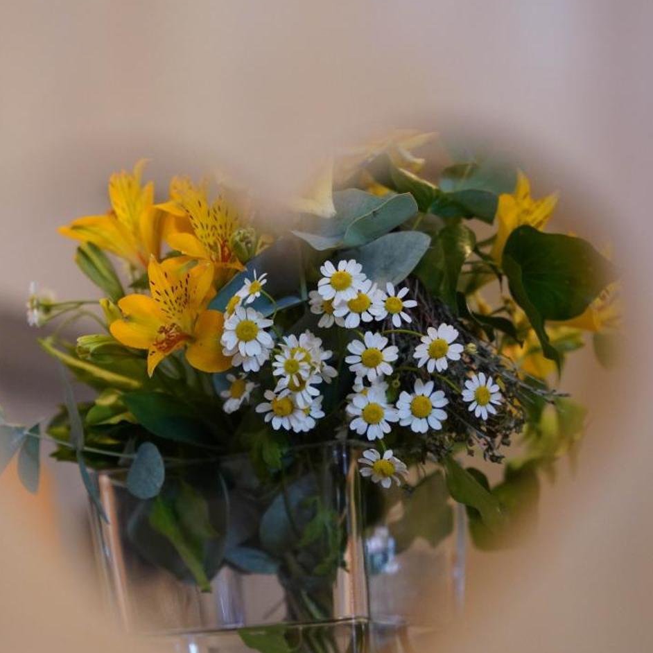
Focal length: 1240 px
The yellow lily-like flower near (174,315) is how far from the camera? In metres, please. about 0.514 m
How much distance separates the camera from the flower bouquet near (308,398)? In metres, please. about 0.496 m
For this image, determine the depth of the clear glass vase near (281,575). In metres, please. about 0.539 m
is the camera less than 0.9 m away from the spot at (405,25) yes
